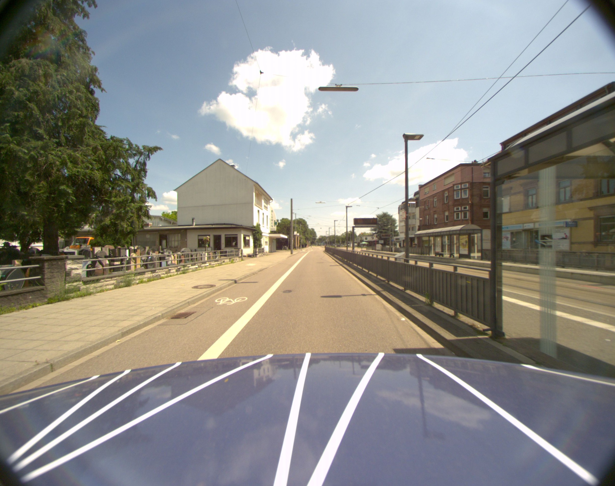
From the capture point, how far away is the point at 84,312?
5.19 meters

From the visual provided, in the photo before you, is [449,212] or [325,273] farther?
[449,212]

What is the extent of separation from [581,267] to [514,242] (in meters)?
20.5

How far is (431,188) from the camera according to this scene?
43637 mm

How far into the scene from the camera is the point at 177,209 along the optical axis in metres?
33.0

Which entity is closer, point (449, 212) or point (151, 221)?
point (151, 221)

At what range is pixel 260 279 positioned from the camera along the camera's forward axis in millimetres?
10852

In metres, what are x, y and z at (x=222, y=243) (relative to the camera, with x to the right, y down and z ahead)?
(-10.07, -0.20, 25.23)

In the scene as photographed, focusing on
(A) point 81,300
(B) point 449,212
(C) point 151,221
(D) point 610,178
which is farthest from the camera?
(B) point 449,212

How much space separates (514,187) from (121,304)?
8.77 meters

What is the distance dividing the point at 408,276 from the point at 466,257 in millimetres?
17992

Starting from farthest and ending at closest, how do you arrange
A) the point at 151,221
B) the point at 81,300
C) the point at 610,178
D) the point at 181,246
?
the point at 181,246, the point at 151,221, the point at 81,300, the point at 610,178

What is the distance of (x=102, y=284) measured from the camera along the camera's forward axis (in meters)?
6.57

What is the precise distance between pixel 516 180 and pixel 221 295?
794 cm

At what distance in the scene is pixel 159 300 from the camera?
6444 millimetres

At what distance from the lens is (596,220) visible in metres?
18.2

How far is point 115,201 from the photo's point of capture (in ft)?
35.1

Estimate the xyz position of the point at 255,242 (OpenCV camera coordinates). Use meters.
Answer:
(-7.31, -0.40, 29.70)

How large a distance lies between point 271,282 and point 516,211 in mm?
30801

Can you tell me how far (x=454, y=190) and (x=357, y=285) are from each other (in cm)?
3616

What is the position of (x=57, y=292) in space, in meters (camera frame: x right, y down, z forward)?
(-6.26, 1.18, 5.39)

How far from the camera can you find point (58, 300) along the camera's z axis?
17.7 ft

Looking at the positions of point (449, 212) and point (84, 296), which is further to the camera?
point (449, 212)
